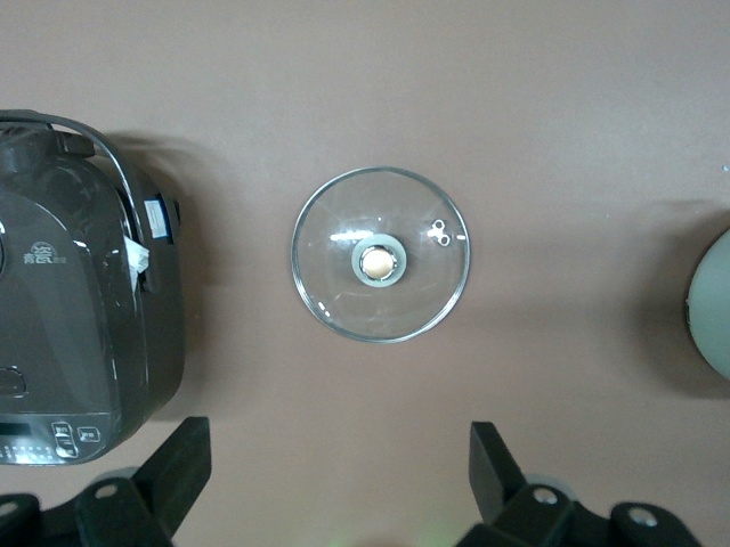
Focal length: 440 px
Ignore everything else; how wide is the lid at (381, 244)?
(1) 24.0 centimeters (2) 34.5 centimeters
(1) 24.0 centimeters
